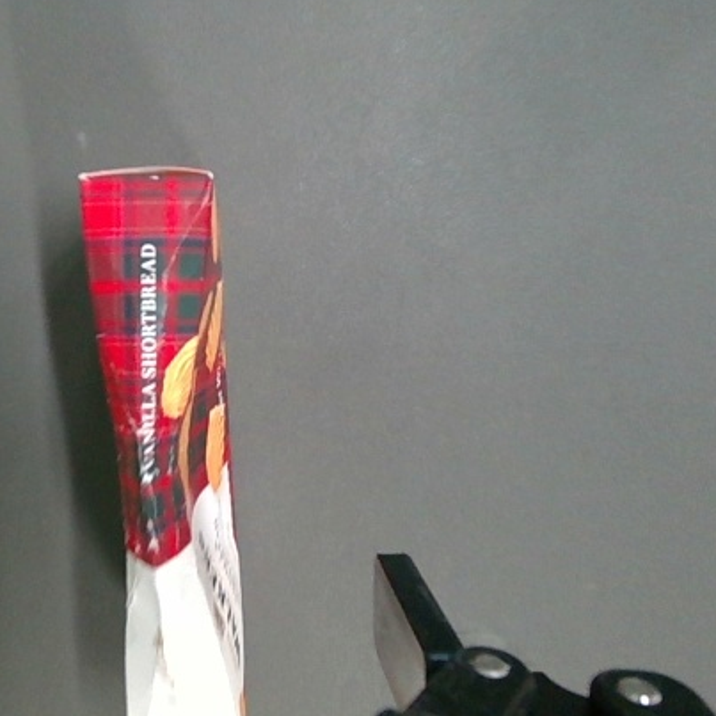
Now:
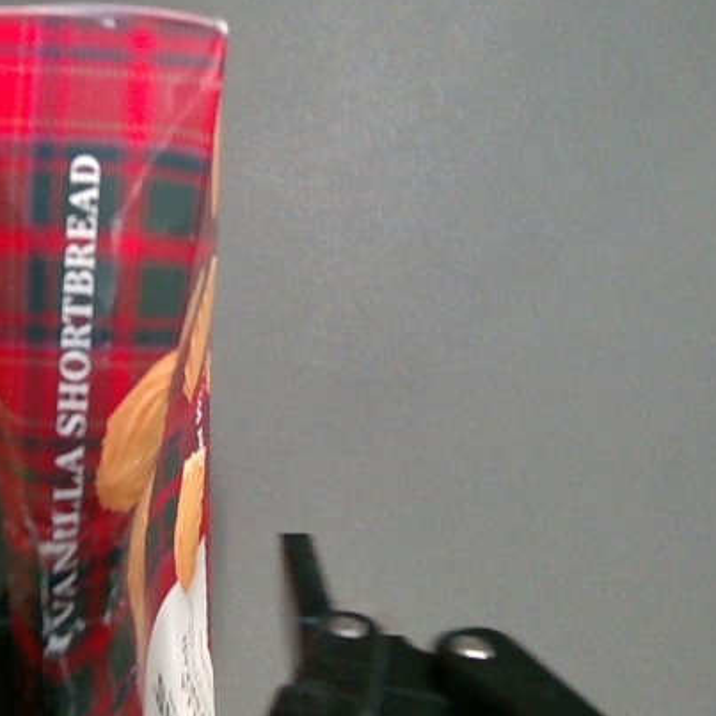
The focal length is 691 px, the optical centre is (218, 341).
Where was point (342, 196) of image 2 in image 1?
[305, 232]
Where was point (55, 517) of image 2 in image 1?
[143, 417]
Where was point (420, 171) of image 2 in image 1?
[357, 211]
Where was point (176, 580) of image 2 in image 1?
[208, 483]
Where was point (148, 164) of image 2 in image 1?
[178, 245]
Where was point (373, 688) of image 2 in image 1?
on the gripper
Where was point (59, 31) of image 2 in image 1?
[131, 183]
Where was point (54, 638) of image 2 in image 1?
[145, 475]
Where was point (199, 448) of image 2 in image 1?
[220, 403]
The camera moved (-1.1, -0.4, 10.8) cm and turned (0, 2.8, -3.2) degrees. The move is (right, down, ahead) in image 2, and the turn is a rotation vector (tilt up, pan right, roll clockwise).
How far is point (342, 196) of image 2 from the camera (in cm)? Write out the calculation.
In image 1: (305, 232)
Lens distortion: small
Corrected for the turn = (305, 232) rotated by (0, -2.8, 3.2) degrees = (277, 237)
Parallax in x = 277 - 342 = -65 px
Pixels from centre = 277 - 218 = 59 px
Depth = (focal length · move right - pixels from centre · move ahead) / parallax = (691 · (-1.1) - 59 · 10.8) / (-65) = (-760.1 - 637.2) / (-65) = -1397.3 / (-65) = 21.5 cm
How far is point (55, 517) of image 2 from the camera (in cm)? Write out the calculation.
In image 1: (143, 417)
Lens distortion: small
Corrected for the turn = (143, 417) rotated by (0, -2.8, 3.2) degrees = (104, 412)
Parallax in y = 412 - 517 = -105 px
Pixels from centre = 412 - 341 = 71 px
Depth = (focal length · move down - pixels from centre · move ahead) / parallax = (691 · (-0.4) - 71 · 10.8) / (-105) = (-276.4 - 766.8) / (-105) = -1043.2 / (-105) = 9.9 cm
